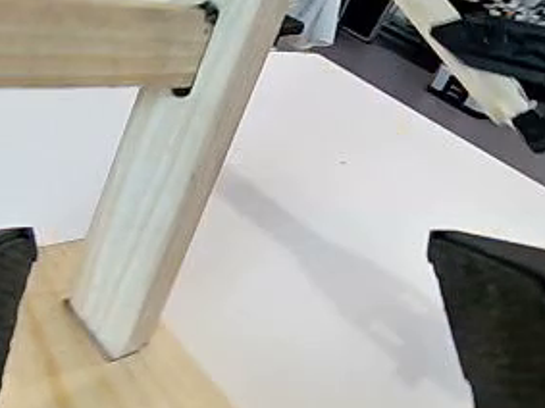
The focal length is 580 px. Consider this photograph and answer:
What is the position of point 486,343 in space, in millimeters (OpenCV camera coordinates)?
(29, 19, 81)

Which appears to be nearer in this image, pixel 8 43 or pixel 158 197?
pixel 8 43

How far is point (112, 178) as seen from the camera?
20.8cm

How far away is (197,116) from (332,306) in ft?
0.583

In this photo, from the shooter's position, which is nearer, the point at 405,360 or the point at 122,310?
the point at 122,310

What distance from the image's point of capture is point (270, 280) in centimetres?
33.5

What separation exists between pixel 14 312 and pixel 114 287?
123 millimetres

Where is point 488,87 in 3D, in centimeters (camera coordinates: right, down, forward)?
(12.0, -6.5, 34.0)

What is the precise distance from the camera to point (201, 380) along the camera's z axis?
221 mm

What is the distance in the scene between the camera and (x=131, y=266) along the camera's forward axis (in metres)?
0.205

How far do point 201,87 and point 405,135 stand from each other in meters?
0.494

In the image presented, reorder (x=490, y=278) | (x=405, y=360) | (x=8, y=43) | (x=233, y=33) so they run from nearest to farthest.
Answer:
1. (x=490, y=278)
2. (x=8, y=43)
3. (x=233, y=33)
4. (x=405, y=360)

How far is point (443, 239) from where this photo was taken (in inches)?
3.71

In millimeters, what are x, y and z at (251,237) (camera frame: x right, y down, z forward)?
(-14, 21, 365)

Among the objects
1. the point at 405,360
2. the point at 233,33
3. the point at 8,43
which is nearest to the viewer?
the point at 8,43

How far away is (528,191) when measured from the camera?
642 millimetres

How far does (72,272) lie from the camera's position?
23.8cm

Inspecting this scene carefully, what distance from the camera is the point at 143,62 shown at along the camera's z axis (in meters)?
0.174

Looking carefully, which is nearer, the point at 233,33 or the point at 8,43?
the point at 8,43

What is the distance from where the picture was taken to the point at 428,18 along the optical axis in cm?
34.5

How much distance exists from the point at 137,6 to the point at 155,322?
116 mm

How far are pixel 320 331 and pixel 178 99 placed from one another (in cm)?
16.7

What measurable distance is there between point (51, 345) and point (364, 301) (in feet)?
0.657
